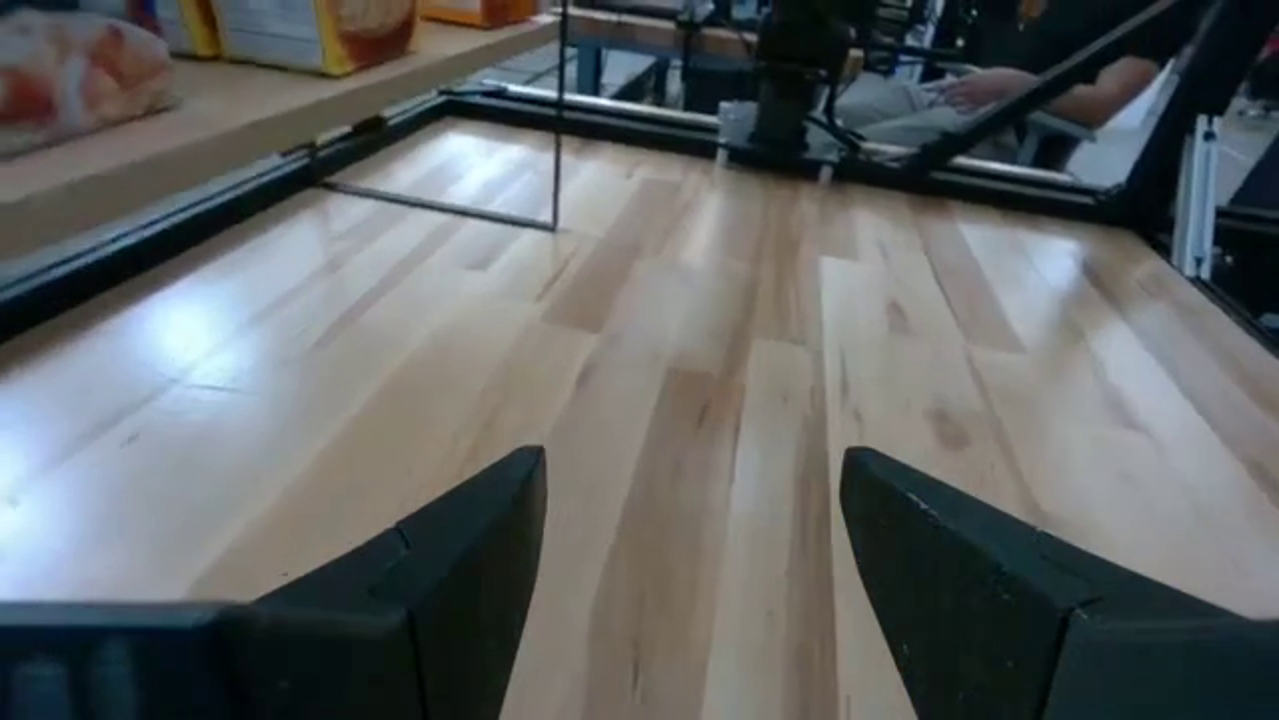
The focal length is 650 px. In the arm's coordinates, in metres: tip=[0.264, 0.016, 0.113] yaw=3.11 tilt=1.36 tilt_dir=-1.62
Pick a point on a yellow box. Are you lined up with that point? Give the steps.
Yellow box: at (322, 37)
Spot straight below the gripper: below the image
Gap right in the image ≈ -0.124 m
Gap up in the image ≈ 0.161 m
Image right, in the arm's axes = (cos(yaw), sin(yaw)) = (cos(3.11), sin(3.11)) = (-1.000, 0.032)
Image up, in the arm's axes = (-sin(yaw), cos(yaw)) = (-0.032, -1.000)
Move = gap right × image right + gap up × image up = -0.124 × (-1.000, 0.032) + 0.161 × (-0.032, -1.000) = (0.119, -0.165) m
Target = tip + move = (0.264, 0.016) + (0.119, -0.165) = (0.383, -0.149) m
Length of the move = √(0.119² + (-0.165)²) = 0.203 m
Lined up (within 0.02 m)? 0.203 ≥ 0.02, so no
